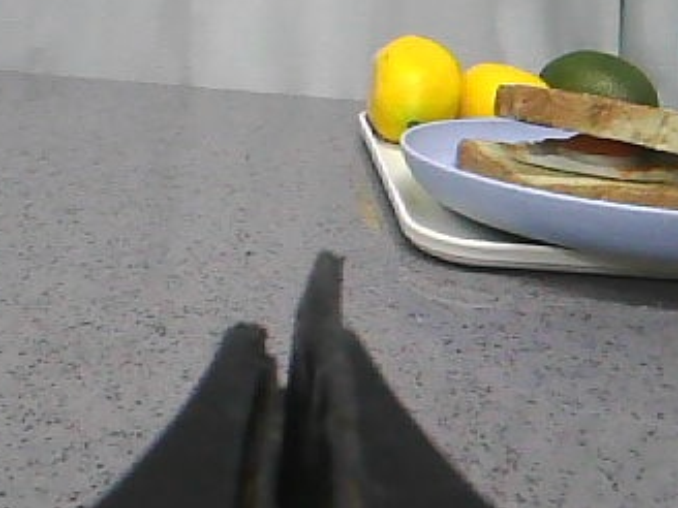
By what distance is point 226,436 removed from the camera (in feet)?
0.305

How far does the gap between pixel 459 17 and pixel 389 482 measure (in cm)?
73.7

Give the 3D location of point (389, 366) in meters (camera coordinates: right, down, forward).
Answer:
(0.018, 0.041, 0.377)

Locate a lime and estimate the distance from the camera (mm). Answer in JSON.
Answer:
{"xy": [600, 77], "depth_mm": 664}

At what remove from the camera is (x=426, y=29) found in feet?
2.587

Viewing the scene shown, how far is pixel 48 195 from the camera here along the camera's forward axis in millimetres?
515

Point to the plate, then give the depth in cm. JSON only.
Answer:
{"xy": [631, 217], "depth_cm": 43.7}

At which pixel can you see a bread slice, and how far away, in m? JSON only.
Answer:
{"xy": [641, 124], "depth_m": 0.491}

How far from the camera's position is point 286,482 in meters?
0.109

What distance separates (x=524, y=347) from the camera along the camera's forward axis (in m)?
0.404

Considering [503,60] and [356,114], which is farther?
[503,60]

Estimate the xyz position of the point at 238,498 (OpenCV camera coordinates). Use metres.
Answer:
(-0.008, 0.019, 0.082)

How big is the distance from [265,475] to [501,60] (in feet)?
2.444

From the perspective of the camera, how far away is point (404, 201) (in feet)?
1.818

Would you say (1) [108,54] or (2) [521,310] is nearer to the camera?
(2) [521,310]

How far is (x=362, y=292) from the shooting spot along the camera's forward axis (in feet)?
1.448

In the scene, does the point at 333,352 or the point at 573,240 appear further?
the point at 573,240

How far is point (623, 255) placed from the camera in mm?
452

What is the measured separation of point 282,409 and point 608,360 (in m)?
0.306

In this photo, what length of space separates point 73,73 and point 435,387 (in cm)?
50.7
